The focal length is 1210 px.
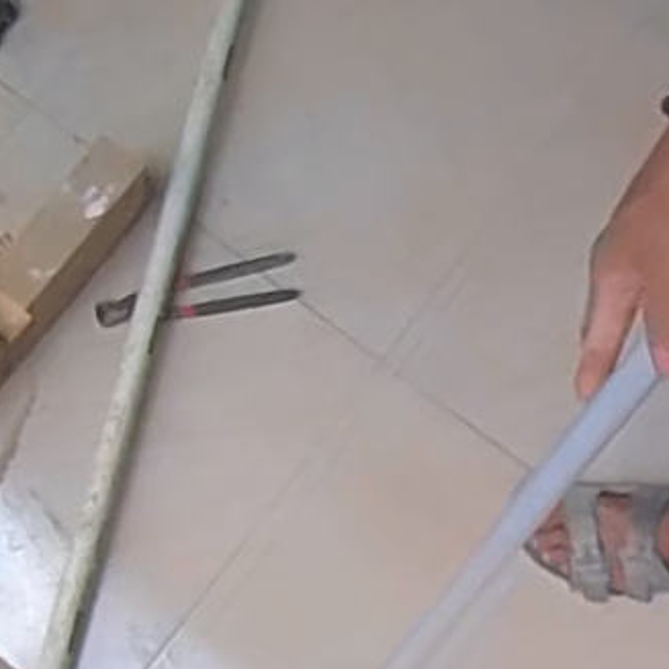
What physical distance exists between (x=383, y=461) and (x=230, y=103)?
16.28 inches

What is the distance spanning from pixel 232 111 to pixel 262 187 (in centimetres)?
8.8

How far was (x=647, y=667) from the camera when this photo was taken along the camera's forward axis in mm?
1179

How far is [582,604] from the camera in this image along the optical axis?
117.9 centimetres

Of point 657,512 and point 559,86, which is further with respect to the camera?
point 559,86

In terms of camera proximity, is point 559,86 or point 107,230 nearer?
point 107,230

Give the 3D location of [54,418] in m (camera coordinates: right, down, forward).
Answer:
(-0.290, 0.087, 1.233)

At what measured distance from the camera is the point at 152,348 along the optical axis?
48.47 inches

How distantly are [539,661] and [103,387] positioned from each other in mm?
519

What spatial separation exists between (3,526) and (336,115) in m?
0.556

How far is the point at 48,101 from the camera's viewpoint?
4.248 ft

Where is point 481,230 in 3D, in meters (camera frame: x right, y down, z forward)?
(0.153, -0.108, 1.276)

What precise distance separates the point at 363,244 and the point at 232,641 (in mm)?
432

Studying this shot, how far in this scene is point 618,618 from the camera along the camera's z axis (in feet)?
3.863

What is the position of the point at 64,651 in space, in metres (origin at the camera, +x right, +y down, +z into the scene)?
(-0.265, 0.312, 1.164)

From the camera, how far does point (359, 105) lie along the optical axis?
4.295 ft

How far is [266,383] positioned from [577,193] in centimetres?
37.6

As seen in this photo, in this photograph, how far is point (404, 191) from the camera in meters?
1.290

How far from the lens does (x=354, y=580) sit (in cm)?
122.1

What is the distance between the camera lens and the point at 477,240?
1274 millimetres

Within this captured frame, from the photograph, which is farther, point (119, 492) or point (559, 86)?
point (559, 86)
